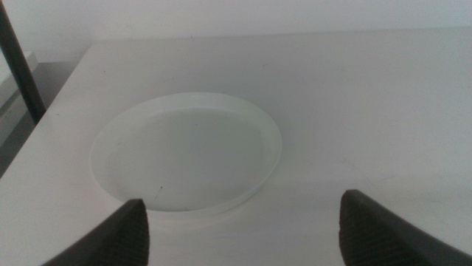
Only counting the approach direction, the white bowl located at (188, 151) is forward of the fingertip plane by 0.217 meters.
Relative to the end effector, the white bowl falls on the left.
